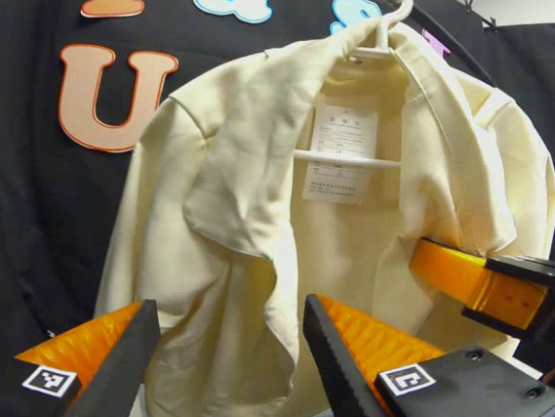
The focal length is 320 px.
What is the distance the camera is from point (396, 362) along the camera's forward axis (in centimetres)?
8.9

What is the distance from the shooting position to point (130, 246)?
0.253 m

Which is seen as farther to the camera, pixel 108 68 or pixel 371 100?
pixel 108 68

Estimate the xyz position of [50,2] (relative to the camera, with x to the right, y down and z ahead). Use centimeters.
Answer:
(-61.7, -62.7, 50.2)

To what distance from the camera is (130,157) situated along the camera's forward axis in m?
0.739

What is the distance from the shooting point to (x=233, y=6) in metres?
0.646

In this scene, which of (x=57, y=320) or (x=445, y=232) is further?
(x=57, y=320)

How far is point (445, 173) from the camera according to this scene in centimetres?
18.0

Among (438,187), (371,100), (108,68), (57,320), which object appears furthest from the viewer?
(57,320)

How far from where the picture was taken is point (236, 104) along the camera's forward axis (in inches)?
8.26

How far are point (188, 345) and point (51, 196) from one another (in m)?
0.731

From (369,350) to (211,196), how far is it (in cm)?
16.2

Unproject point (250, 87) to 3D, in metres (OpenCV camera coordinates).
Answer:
(-0.018, -0.096, 0.203)

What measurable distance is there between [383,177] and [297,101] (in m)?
0.103

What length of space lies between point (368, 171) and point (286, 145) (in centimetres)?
8.0

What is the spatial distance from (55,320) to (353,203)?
120.1 cm

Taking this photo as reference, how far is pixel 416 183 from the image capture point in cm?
19.2

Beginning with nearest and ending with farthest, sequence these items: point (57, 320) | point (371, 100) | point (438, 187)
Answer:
1. point (438, 187)
2. point (371, 100)
3. point (57, 320)

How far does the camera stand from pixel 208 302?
0.257 metres

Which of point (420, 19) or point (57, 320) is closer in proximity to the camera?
point (420, 19)

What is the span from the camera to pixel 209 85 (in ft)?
0.726

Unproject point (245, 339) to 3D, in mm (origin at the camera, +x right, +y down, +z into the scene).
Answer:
(-25, 139, 266)

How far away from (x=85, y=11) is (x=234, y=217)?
812 mm
